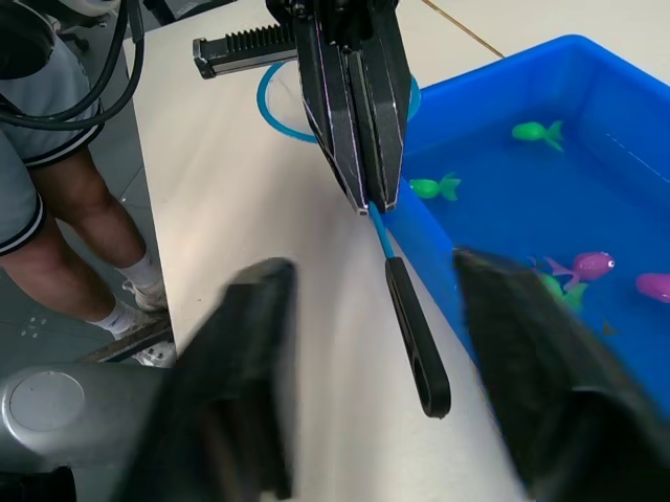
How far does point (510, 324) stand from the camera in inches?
2.80

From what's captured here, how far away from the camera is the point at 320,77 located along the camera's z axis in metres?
0.130

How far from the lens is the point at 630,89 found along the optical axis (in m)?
0.288

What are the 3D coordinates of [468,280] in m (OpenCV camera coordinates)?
(0.028, 0.007, 0.088)

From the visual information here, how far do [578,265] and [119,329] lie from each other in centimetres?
103.9

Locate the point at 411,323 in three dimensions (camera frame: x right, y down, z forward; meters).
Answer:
(0.018, 0.018, 0.100)

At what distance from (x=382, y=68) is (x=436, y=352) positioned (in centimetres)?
8.7

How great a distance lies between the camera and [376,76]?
128 mm

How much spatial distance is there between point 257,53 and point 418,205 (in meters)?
0.113

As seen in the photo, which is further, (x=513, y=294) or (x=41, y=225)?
(x=41, y=225)

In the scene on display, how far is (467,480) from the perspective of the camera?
0.702 feet

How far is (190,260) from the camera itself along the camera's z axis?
1.088ft

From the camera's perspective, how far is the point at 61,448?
334 millimetres

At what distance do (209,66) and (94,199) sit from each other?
31.40 inches

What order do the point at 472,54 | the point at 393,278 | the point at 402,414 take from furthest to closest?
the point at 472,54 → the point at 402,414 → the point at 393,278

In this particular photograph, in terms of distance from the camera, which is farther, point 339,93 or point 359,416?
point 359,416

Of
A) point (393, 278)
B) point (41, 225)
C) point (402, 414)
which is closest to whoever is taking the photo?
point (393, 278)

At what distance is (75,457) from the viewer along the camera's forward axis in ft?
1.132

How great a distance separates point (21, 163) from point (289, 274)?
77.9 cm

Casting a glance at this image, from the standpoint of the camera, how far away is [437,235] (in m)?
0.217

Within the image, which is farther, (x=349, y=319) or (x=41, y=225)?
(x=41, y=225)

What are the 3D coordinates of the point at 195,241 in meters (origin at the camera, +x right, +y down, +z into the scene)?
(-0.117, -0.005, 0.343)

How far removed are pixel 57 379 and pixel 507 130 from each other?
0.430 m
